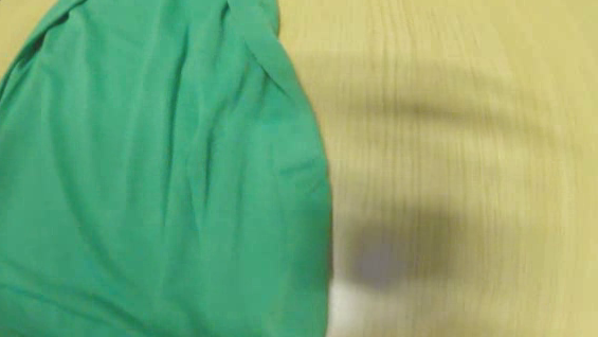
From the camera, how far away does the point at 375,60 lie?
0.179 m

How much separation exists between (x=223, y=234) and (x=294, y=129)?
65mm

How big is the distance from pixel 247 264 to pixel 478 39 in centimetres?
20.1

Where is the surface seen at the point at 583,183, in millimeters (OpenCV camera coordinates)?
(157, 0, 139)

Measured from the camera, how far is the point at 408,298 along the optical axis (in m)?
0.135

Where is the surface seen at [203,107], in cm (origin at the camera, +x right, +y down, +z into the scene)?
(-4.9, -3.7, 17.0)

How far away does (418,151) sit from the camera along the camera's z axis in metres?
0.157

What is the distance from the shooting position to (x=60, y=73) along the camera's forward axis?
20.1 cm

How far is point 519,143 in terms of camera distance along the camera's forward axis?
0.498ft

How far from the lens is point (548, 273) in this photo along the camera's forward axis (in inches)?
5.02

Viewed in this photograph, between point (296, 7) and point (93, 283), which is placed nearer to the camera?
point (93, 283)

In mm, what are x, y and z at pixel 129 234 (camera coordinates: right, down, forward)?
(-87, 35, 155)

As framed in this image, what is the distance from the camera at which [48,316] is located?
145mm

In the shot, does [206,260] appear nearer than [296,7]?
Yes

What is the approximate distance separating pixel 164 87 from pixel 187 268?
0.372 feet

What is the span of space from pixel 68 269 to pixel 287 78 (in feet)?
0.558

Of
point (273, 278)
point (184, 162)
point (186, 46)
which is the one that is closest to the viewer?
point (273, 278)

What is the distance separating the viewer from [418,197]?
0.492ft

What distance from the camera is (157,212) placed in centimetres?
15.6

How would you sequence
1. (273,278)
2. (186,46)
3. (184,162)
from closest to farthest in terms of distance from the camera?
(273,278) → (184,162) → (186,46)

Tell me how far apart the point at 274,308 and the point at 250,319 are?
1.3cm

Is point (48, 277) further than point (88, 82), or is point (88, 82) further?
point (88, 82)
